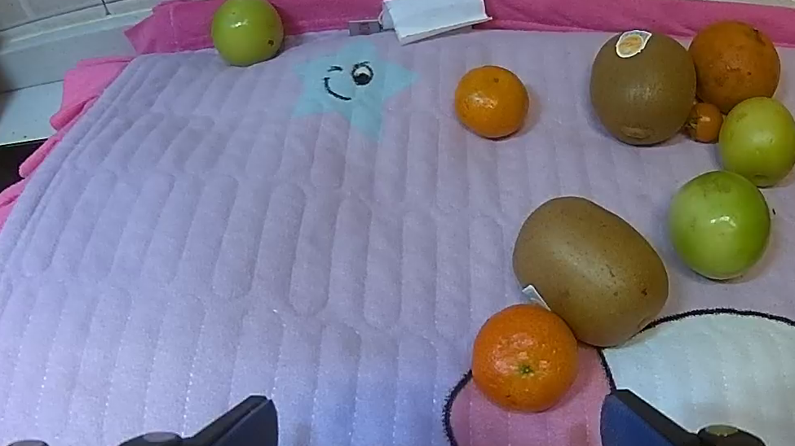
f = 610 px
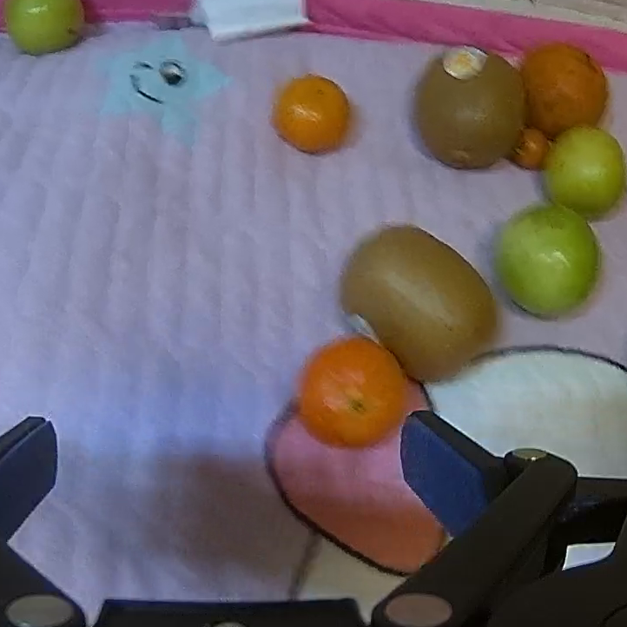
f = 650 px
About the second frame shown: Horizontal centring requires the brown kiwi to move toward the left.
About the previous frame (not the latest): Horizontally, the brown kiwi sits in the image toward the right.
